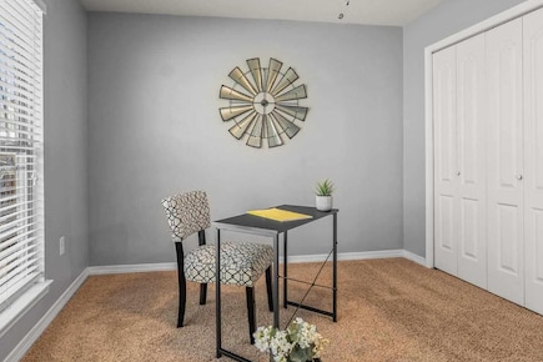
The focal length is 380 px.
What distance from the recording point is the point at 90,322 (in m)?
2.49

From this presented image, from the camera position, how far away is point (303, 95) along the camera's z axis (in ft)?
12.7

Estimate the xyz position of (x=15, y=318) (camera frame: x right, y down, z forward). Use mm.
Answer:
(-1314, 705, 1888)

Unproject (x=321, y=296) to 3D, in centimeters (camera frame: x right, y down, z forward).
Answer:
(38, 89, 305)

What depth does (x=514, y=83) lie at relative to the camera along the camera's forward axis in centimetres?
287

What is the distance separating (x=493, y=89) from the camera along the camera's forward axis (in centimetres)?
305

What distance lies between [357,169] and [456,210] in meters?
0.99

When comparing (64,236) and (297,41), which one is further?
(297,41)

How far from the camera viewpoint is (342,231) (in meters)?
4.08

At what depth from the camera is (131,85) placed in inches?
137

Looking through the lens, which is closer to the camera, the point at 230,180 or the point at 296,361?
the point at 296,361

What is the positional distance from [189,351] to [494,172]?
2.61 meters

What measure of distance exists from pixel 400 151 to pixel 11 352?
147 inches

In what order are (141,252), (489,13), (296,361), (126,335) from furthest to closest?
1. (141,252)
2. (489,13)
3. (126,335)
4. (296,361)

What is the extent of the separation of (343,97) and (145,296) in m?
2.70

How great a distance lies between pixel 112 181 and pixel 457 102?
127 inches

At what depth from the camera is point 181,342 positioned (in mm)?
2268

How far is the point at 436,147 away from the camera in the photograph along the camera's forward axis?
373 centimetres

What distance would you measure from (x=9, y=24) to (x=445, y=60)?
3.43 m

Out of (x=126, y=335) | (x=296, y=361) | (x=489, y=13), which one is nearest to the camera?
(x=296, y=361)

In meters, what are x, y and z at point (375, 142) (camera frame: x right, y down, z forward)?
(1.09, -0.42, 4.11)

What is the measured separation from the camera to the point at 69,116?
2.84m
